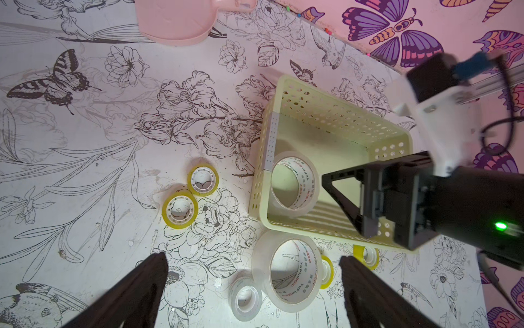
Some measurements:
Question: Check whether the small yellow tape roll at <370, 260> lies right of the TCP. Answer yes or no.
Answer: Yes.

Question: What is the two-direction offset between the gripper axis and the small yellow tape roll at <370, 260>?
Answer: The gripper should go 23.1 cm to the right and 23.7 cm down.

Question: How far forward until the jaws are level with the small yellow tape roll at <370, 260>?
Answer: Roughly 17.6 cm ahead of the tips.

